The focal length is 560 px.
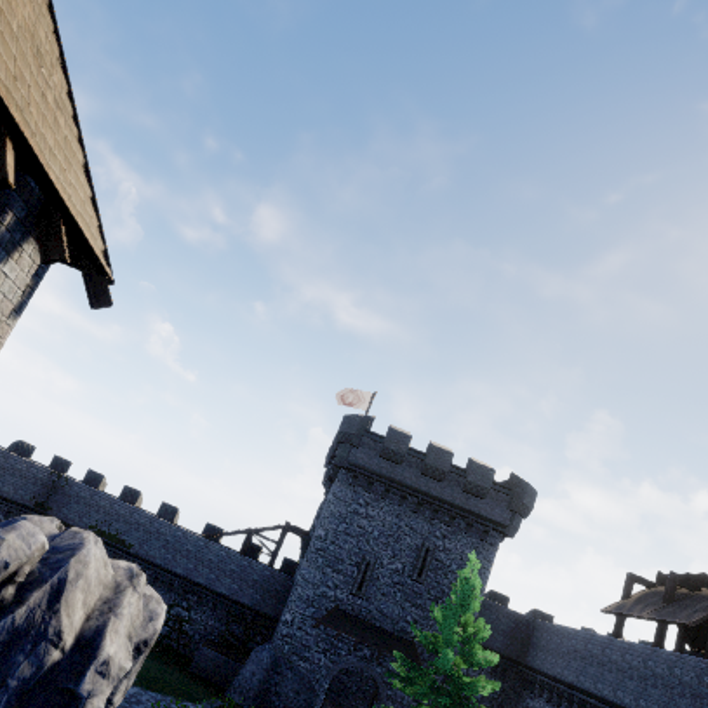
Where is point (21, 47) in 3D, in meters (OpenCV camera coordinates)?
(-3.53, -3.22, 5.69)

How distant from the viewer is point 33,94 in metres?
5.79

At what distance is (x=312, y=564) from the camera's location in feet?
101

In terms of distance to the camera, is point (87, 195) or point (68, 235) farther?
point (87, 195)

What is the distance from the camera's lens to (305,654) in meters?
29.0

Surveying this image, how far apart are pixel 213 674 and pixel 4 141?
31.6 meters

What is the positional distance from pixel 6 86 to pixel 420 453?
30.5 meters

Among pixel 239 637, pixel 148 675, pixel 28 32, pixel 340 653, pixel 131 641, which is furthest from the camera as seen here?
pixel 239 637

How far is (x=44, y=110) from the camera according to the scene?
605 cm

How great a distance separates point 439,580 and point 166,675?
15.5 meters

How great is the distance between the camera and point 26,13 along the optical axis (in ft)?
19.8

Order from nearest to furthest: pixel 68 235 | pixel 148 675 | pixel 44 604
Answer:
pixel 68 235
pixel 44 604
pixel 148 675

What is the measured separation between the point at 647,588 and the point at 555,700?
7280 millimetres

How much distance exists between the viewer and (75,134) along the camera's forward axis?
7332 mm

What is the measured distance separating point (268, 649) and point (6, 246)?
28962 mm

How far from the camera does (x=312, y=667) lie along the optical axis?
28846mm

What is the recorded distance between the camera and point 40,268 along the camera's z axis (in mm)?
6836

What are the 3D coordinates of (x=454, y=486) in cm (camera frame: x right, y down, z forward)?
(561, 781, 3293)

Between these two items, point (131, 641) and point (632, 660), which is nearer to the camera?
point (131, 641)

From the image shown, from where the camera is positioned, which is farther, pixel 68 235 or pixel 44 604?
pixel 44 604

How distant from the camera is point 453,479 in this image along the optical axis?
1301 inches

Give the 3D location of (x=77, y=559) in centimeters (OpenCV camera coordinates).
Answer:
(-446, 332, 820)

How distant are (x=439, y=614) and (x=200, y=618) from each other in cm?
1640
